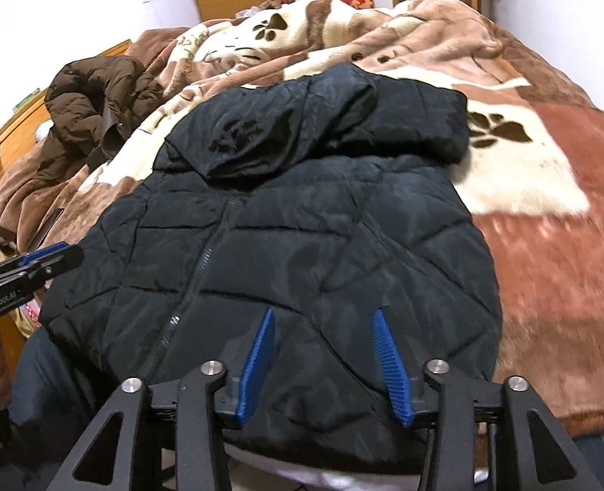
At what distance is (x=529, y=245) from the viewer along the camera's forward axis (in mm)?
207

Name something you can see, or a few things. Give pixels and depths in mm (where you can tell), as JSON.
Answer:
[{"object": "black quilted hooded jacket", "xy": [302, 221], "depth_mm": 254}, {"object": "crumpled brown jacket", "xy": [94, 99]}, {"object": "brown-and-cream paw-print blanket", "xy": [573, 257]}]

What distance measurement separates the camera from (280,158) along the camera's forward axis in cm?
32.6

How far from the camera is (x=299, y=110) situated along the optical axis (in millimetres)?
322

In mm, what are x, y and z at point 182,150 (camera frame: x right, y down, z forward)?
(-194, -152, 401)

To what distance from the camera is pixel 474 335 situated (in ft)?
0.473

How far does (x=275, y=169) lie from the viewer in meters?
0.325

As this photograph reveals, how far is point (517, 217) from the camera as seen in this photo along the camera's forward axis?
24.0cm

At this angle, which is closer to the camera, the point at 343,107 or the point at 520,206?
the point at 520,206

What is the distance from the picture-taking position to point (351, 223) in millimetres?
239

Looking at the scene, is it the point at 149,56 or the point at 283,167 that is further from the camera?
the point at 149,56

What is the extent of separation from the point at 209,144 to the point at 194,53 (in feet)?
2.261

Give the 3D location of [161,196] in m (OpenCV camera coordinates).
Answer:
(-0.202, -0.069, 0.358)

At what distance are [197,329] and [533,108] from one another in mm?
578

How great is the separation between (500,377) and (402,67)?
0.620 meters

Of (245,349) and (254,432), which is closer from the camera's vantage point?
(245,349)

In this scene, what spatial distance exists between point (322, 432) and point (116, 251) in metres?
0.307

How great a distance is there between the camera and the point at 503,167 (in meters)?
0.276
